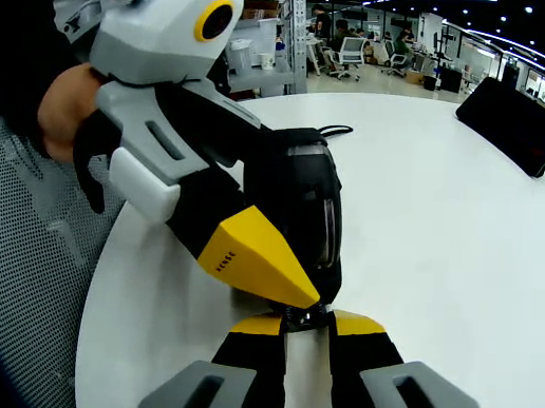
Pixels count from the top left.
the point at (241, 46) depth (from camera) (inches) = 32.7
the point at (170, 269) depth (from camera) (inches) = 6.2
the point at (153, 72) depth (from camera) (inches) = 3.1
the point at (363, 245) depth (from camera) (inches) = 6.0
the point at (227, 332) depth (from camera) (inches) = 4.7
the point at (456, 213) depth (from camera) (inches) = 6.2
